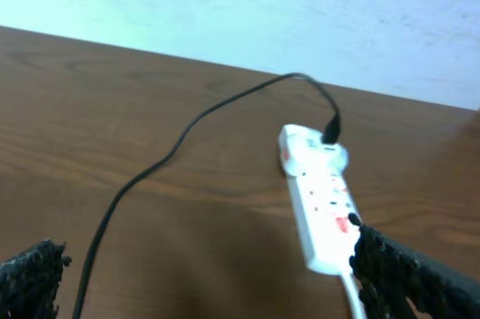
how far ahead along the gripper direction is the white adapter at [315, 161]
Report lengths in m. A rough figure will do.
about 0.22 m
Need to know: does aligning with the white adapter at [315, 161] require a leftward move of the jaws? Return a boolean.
false
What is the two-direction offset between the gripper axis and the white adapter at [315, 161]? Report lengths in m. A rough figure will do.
0.13 m right, 0.07 m down
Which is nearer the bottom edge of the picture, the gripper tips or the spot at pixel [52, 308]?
the spot at pixel [52, 308]
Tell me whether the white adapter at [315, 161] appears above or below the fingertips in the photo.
above
